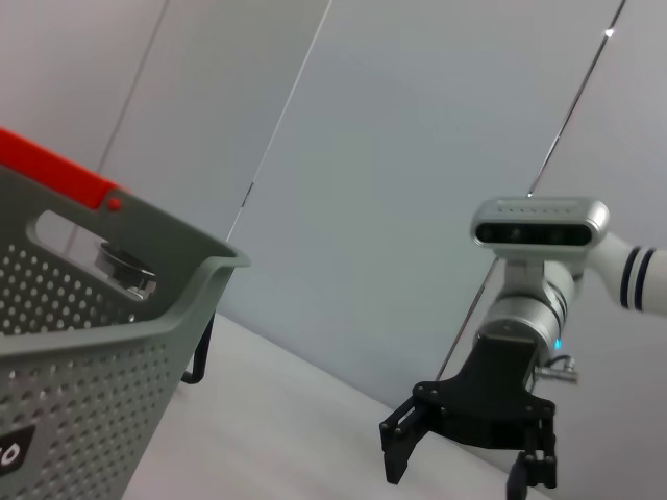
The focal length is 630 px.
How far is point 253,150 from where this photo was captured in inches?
38.72

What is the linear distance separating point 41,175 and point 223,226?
53.9 centimetres

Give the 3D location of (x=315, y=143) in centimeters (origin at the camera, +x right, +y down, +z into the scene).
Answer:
(-1.8, -17.2, 98.0)

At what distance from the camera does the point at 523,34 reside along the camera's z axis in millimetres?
905

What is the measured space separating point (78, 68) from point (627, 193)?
0.695 meters

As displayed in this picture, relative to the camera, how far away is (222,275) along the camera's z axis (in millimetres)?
356

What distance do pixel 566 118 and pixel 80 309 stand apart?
2.325 feet

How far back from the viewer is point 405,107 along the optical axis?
37.20 inches

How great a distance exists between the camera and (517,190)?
0.898 meters

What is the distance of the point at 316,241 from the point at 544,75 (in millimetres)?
402

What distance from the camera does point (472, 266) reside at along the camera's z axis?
35.75 inches

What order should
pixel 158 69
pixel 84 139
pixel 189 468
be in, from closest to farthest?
1. pixel 189 468
2. pixel 84 139
3. pixel 158 69

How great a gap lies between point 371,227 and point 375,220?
0.041ft

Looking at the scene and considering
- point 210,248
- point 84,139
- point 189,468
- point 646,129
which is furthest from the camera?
point 646,129

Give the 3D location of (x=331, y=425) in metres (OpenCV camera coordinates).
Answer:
(0.006, 0.202, 0.748)

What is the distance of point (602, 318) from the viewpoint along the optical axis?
2.812 feet

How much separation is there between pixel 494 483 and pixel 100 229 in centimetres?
59.6

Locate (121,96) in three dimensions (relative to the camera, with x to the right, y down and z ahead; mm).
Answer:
(-201, -155, 627)

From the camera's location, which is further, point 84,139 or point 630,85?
point 630,85

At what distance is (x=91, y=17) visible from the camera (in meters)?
0.549

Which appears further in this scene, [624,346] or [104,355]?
[624,346]

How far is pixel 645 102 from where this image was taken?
2.828 ft
